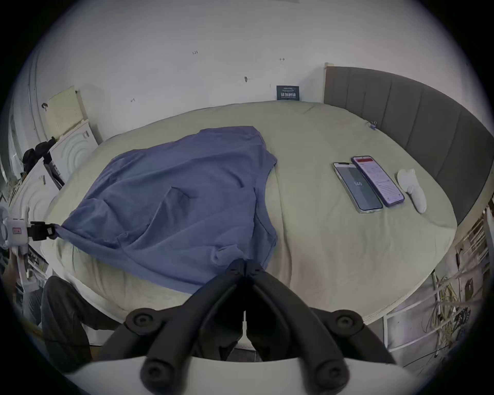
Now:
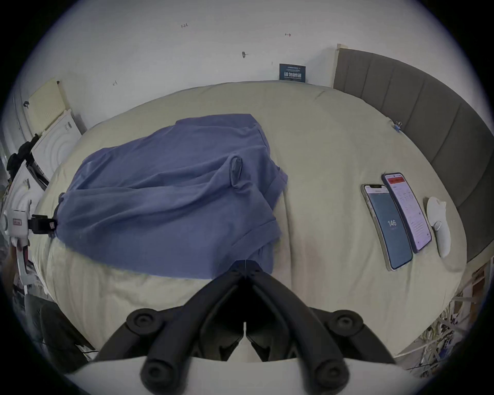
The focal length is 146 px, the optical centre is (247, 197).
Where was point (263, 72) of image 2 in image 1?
[262, 95]
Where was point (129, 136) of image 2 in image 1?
[156, 142]
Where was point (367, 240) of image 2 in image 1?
[336, 191]
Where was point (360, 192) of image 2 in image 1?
[332, 170]
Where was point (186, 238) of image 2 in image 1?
[215, 189]
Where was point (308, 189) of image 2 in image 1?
[292, 165]
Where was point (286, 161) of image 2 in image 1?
[278, 152]
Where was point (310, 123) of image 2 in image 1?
[297, 129]
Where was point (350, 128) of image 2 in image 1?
[329, 131]
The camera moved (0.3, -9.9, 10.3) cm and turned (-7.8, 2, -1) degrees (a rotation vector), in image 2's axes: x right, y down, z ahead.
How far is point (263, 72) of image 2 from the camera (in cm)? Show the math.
Match in image 1: (262, 95)
Lens distortion: too large to triangulate
Depth by eye ≈ 70.4 cm
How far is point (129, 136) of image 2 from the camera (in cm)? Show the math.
Match in image 1: (156, 142)
Lens distortion: too large to triangulate
Depth by eye ≈ 34.9 cm
